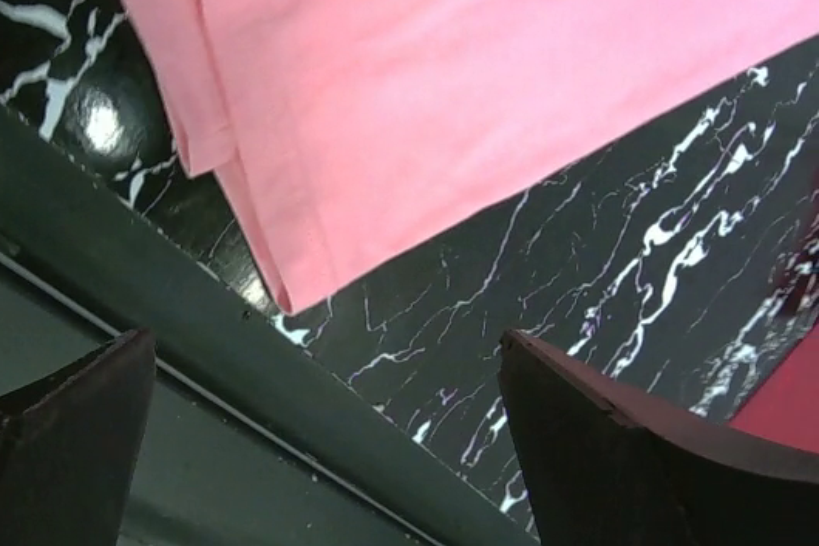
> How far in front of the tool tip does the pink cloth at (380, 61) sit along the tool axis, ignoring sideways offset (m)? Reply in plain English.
Moving straight along its axis, the tool tip reaches the level of the pink cloth at (380, 61) after 0.124 m.
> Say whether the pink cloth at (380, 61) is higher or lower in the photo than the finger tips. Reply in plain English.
The pink cloth at (380, 61) is higher in the photo.
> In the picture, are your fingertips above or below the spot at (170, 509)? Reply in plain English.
In the picture, the fingertips are above the spot at (170, 509).
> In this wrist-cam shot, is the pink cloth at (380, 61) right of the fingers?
yes
